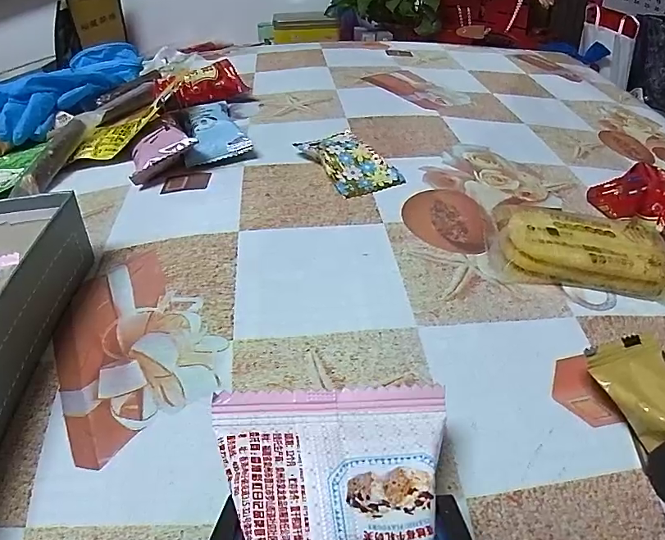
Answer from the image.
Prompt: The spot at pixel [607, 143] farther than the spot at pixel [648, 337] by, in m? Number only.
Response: 0.169

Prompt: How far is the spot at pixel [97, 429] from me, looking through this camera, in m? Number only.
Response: 0.137

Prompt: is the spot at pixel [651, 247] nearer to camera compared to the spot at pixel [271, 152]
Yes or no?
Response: Yes.

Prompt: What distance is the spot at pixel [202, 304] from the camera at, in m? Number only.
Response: 0.179

